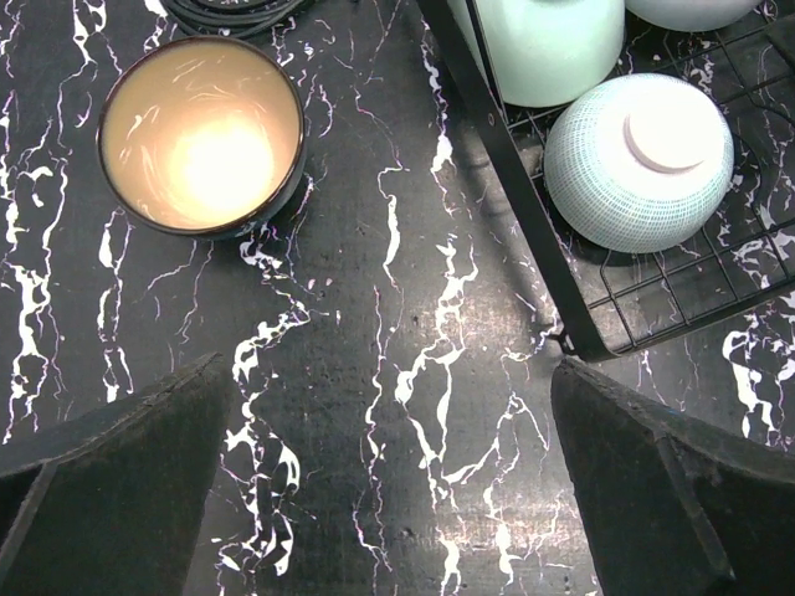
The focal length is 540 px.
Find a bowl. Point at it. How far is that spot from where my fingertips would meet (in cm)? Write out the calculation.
Where the fingertips would meet: pixel (390, 367), depth: about 14.9 cm
Bowl: pixel (201, 127), depth: about 31.1 cm
Ahead = object depth - fingertip depth = 31.1 - 14.9 = 16.2 cm
Right of the fingertips: about -11.2 cm
Down from the fingertips: about -12.0 cm
Total distance = sqrt(ahead^2 + right^2 + down^2) = sqrt(16.2^2 + (-11.2)^2 + (-12.0)^2) = 23.1 cm
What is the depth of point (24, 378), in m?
0.357
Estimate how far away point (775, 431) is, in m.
0.338
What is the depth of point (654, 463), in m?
0.091
